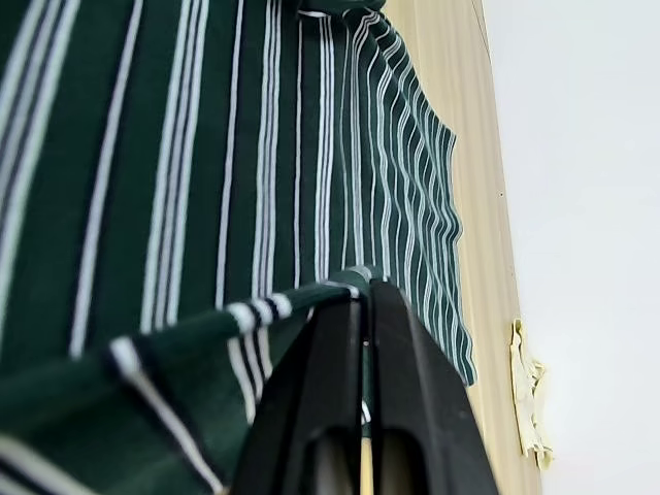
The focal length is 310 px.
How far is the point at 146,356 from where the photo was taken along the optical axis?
89 mm

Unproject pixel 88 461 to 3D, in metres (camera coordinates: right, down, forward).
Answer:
(-0.064, 0.051, 0.080)

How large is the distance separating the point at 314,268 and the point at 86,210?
9.8 cm

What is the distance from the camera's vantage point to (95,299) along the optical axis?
86mm

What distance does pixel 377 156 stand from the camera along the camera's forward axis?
245 millimetres

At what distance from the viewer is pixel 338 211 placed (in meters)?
0.19

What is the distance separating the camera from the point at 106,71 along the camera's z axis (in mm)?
98

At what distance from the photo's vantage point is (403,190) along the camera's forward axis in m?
0.28

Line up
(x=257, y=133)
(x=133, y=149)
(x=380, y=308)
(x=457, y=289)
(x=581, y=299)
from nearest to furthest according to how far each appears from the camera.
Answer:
(x=380, y=308) < (x=133, y=149) < (x=257, y=133) < (x=457, y=289) < (x=581, y=299)

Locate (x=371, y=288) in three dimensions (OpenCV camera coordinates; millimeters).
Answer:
(9, 6, 84)

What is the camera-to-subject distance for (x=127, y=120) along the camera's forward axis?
3.99 inches

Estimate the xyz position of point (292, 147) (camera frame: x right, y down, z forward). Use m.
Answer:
(-0.023, -0.060, 0.161)

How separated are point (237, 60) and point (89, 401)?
0.14 metres

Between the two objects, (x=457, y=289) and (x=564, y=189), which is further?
(x=564, y=189)

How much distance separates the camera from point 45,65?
8.6 cm

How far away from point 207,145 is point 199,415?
0.319ft

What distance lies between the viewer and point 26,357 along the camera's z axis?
0.238 ft

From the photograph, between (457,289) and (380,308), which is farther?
(457,289)

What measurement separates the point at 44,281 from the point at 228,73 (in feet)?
0.34

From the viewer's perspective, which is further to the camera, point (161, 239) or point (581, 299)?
point (581, 299)

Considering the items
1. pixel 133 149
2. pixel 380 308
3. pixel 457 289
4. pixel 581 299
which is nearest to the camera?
pixel 380 308

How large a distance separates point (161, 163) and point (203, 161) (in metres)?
0.02

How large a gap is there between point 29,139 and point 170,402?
0.08 meters
